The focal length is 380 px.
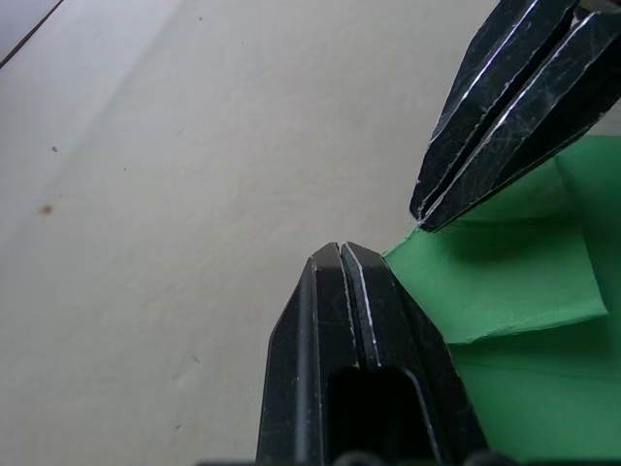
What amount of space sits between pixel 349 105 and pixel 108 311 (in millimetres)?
96

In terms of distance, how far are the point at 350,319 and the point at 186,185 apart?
7.6cm

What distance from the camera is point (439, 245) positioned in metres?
0.102

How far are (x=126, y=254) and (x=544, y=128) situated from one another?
10.8cm

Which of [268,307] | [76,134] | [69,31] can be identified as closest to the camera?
[268,307]

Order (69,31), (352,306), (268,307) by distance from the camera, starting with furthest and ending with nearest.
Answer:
(69,31), (268,307), (352,306)

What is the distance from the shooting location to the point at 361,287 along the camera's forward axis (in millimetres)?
71

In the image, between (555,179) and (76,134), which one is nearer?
(555,179)

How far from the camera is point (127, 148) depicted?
5.03 inches

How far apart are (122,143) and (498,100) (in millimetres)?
114

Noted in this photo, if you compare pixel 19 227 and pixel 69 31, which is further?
pixel 69 31

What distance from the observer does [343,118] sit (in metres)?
0.126

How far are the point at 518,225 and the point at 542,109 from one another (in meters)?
0.035

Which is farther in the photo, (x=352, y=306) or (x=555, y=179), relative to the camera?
(x=555, y=179)

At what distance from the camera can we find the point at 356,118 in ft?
0.411

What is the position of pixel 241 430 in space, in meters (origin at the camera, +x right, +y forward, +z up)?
(-0.016, 0.086, -0.045)

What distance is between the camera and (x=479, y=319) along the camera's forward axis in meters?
0.088

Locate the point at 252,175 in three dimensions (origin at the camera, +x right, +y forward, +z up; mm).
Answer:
(-18, 118, 17)

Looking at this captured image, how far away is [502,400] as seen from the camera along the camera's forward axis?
8.2 cm

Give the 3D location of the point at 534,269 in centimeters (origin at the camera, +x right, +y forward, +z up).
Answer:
(5.4, 9.2, -0.9)

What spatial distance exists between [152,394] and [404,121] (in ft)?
0.347

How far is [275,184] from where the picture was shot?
0.116 metres

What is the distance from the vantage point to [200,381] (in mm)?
91
